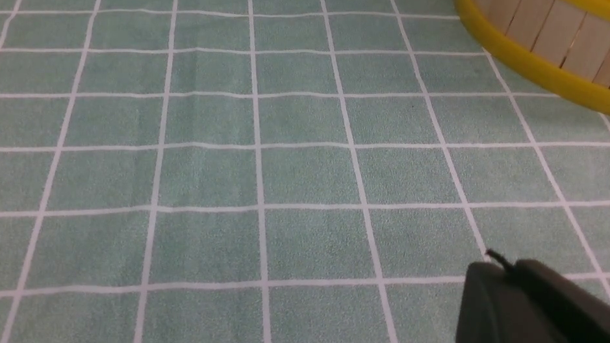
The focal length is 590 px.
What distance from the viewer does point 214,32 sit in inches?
14.36

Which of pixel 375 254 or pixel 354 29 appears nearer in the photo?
pixel 375 254

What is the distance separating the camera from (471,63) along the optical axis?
14.44 inches

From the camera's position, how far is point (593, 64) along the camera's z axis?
326 mm

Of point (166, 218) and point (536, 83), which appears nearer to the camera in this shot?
point (166, 218)

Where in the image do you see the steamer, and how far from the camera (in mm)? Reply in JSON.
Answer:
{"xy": [566, 41], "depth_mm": 328}

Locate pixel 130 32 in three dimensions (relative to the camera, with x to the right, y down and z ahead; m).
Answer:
(-0.108, -0.086, 0.357)

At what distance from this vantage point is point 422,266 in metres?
0.257

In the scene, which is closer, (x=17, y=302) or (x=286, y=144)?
(x=17, y=302)

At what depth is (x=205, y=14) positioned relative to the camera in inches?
14.88

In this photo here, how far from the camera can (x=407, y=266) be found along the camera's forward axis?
25.6 centimetres

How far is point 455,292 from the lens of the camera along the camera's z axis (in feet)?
0.816

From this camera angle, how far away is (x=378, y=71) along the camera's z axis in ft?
1.157

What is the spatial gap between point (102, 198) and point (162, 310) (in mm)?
66

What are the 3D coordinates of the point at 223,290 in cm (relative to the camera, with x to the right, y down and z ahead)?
(-3.3, 4.8, 23.8)

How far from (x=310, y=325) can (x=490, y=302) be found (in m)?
0.138

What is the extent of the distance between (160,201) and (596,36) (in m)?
0.240
